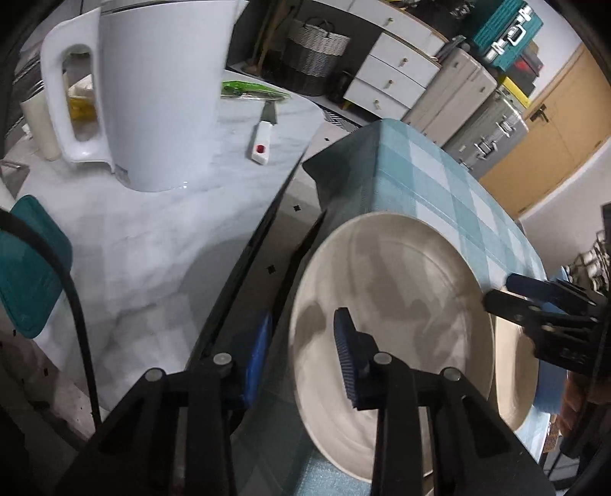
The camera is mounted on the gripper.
Query: The point at <270, 112> and the large cream plate located at <390, 324>: which one is nearer to the camera?
Result: the large cream plate located at <390, 324>
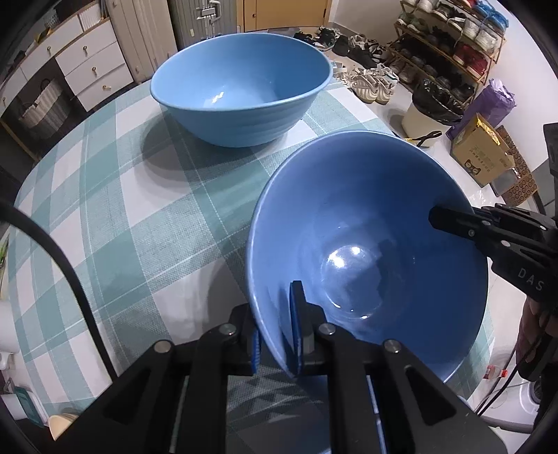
Query: The point at <265, 244> and the point at <136, 326>: which one is nearer to the camera?
Result: the point at <265, 244>
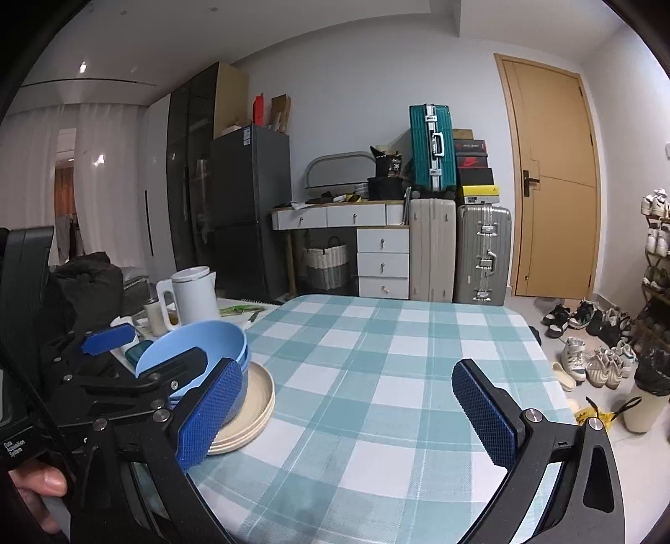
Query: The bowls located at <218, 339> and the point at <371, 342>: which one is nearer to the camera?
Result: the bowls located at <218, 339>
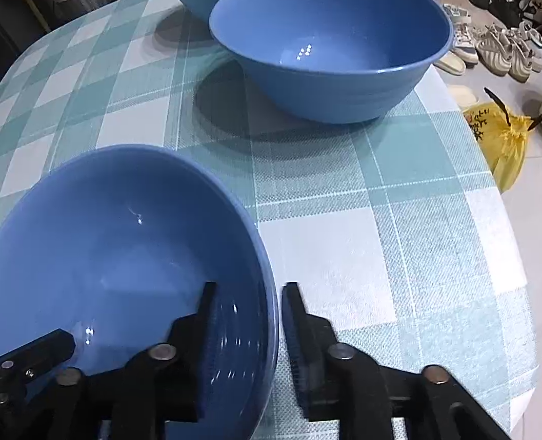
Query: The yellow bag located at <502, 138> and the point at <134, 419>: which one is nearer to the camera?
Result: the point at <134, 419>
